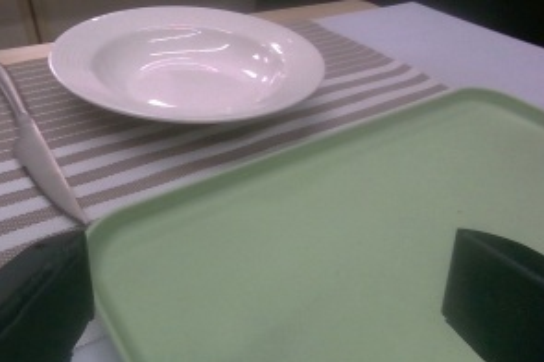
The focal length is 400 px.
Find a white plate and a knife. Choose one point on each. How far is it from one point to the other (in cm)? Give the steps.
White plate: at (170, 63), depth ≈ 35.2 cm
Knife: at (32, 152), depth ≈ 25.5 cm
Gap across the image ≈ 12.1 cm
Depth gap = 35.2 - 25.5 = 9.7 cm
Straight-line distance = √(gap across the image² + depth gap²) = √(12.1² + 9.7²) = 15.5 cm
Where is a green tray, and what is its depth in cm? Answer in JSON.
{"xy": [270, 272], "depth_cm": 19.7}
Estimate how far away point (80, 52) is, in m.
0.306
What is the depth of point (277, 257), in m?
0.204
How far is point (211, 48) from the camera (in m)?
0.367
